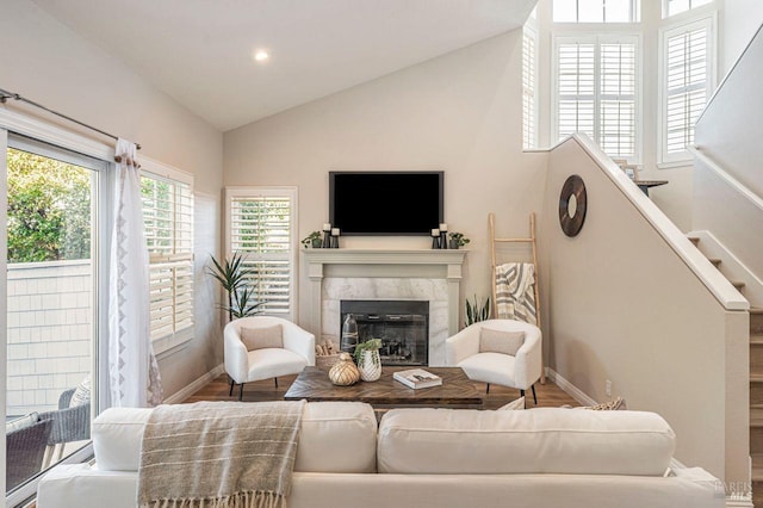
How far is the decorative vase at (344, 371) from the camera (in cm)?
286.4
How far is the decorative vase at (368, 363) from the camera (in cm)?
294.7
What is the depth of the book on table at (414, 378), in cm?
292.2
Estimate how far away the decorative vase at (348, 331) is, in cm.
349.4
